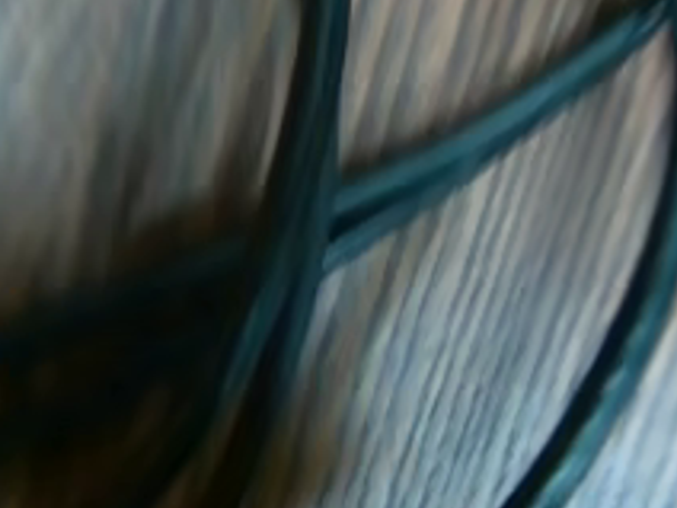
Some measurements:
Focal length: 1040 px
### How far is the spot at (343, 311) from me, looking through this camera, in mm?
Depth: 125 mm.

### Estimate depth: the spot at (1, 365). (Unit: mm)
That's 114 mm.

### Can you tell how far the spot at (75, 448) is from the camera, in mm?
I'd estimate 117 mm.

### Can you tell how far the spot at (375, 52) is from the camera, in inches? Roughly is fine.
It's about 5 in away.

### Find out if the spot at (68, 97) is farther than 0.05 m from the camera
yes

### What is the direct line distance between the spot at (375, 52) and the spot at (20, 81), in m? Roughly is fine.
I'd say 0.04 m.

